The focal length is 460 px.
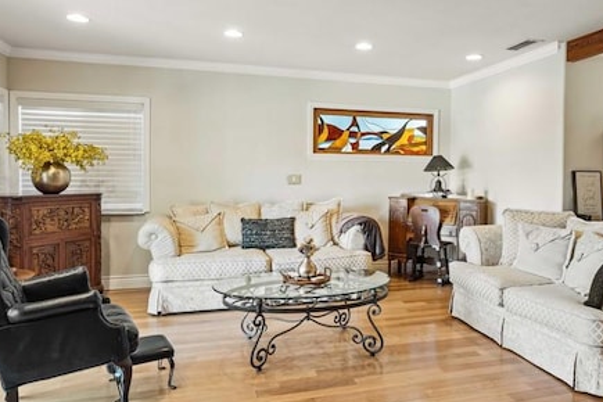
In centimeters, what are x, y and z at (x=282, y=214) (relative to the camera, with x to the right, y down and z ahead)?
(-21, 15, 516)

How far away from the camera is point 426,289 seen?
16.6ft

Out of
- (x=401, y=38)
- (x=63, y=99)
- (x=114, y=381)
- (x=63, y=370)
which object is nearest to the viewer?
(x=63, y=370)

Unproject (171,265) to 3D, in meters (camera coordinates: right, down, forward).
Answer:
(-1.18, 0.59, 4.27)

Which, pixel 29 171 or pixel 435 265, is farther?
pixel 435 265

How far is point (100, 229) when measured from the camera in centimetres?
475

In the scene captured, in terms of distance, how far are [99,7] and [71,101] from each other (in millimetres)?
1735

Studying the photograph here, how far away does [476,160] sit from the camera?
5.60 metres

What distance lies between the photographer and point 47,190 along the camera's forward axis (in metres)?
4.25

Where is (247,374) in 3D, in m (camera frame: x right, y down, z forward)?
(-0.34, 1.11, 2.97)

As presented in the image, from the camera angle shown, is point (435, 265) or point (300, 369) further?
point (435, 265)

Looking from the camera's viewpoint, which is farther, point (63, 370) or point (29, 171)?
point (29, 171)

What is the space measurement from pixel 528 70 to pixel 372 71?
1796 mm

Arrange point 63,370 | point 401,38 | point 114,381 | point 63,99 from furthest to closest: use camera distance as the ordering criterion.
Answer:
1. point 63,99
2. point 401,38
3. point 114,381
4. point 63,370

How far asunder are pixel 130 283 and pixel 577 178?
481cm

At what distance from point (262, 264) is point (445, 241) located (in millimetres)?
2101

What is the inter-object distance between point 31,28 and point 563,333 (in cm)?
490

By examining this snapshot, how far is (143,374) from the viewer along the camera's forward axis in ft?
9.86

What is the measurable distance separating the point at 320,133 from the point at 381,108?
0.90 m

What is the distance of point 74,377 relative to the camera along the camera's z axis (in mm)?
3002

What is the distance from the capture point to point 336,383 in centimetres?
282

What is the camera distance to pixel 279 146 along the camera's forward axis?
559 centimetres

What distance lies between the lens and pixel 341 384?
2.80 metres
